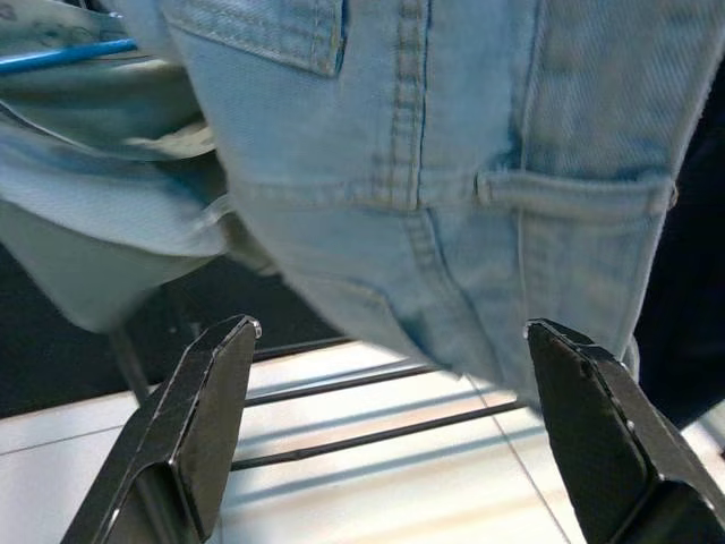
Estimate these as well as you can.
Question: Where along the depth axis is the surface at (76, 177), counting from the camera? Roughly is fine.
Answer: 0.29 m

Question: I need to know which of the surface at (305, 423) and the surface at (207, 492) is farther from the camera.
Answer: The surface at (305, 423)

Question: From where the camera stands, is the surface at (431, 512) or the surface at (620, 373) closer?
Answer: The surface at (620, 373)

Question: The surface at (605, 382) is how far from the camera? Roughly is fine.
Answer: 0.08 m

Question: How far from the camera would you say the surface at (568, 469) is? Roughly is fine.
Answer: 0.09 m

